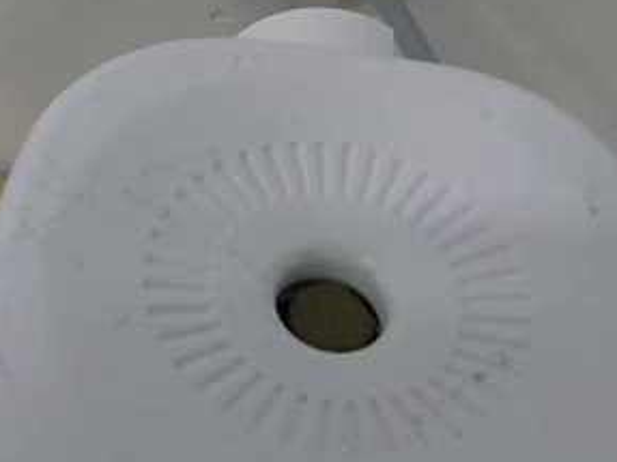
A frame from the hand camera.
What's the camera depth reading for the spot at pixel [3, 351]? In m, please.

0.058

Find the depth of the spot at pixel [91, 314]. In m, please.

0.061

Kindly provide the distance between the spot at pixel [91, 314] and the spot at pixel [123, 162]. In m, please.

0.014

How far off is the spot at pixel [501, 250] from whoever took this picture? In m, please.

0.070

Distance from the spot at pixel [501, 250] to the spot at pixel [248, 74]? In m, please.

0.027

